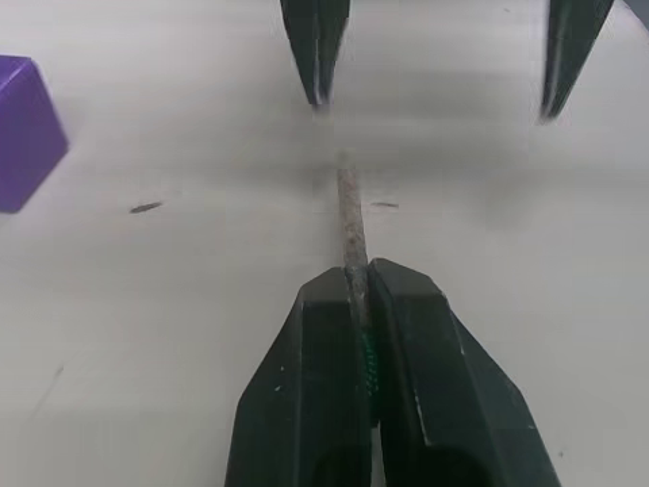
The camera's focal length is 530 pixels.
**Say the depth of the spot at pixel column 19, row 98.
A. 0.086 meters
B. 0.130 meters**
B. 0.130 meters

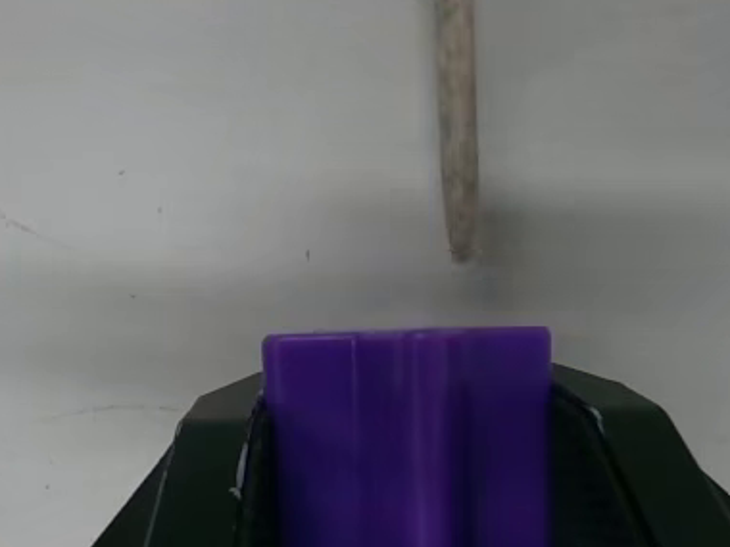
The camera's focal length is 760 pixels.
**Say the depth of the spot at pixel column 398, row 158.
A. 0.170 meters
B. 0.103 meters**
B. 0.103 meters

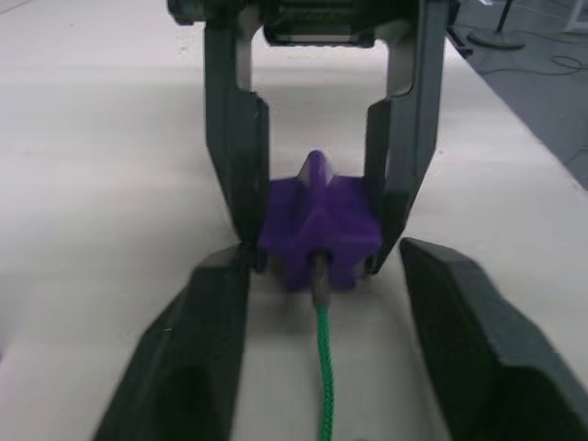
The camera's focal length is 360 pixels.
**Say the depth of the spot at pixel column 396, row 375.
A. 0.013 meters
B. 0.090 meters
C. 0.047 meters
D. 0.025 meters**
B. 0.090 meters

